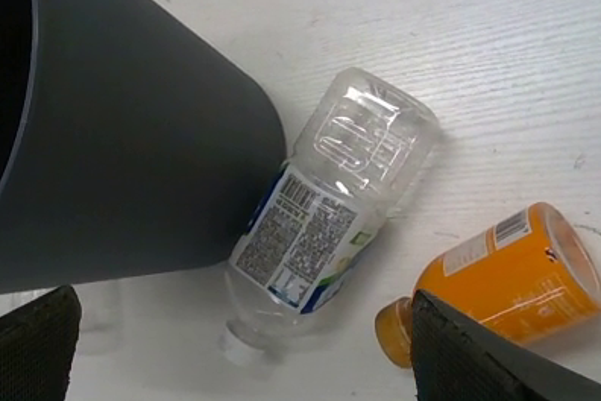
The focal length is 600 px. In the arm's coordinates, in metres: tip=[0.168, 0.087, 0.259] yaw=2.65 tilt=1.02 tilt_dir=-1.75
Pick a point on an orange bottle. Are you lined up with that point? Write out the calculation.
Orange bottle: pixel (525, 280)
Where the gripper would land if it went straight down: (434, 286)
Gap right in the picture ≈ 0.058 m
Gap up in the picture ≈ 0.005 m
Picture right, in the arm's axes = (cos(yaw), sin(yaw)) = (cos(2.65), sin(2.65)) = (-0.882, 0.472)
Picture up, in the arm's axes = (-sin(yaw), cos(yaw)) = (-0.472, -0.882)
Move = gap right × picture right + gap up × picture up = 0.058 × (-0.882, 0.472) + 0.005 × (-0.472, -0.882) = (-0.054, 0.023) m
Goal = tip + move = (0.168, 0.087) + (-0.054, 0.023) = (0.114, 0.110) m
Length of the move = √((-0.054)² + 0.023²) = 0.059 m
Lined up (within 0.02 m)? 0.059 ≥ 0.02, so no
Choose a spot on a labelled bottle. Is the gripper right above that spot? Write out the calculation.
Labelled bottle: pixel (363, 148)
Where the gripper would land if it went straight down: (434, 286)
Gap right in the picture ≈ -0.027 m
Gap up in the picture ≈ 0.078 m
Picture right, in the arm's axes = (cos(yaw), sin(yaw)) = (cos(2.65), sin(2.65)) = (-0.882, 0.472)
Picture up, in the arm's axes = (-sin(yaw), cos(yaw)) = (-0.472, -0.882)
Move = gap right × picture right + gap up × picture up = -0.027 × (-0.882, 0.472) + 0.078 × (-0.472, -0.882) = (-0.013, -0.082) m
Goal = tip + move = (0.168, 0.087) + (-0.013, -0.082) = (0.155, 0.005) m
Length of the move = √((-0.013)² + (-0.082)²) = 0.083 m
Lined up (within 0.02 m)? 0.083 ≥ 0.02, so no
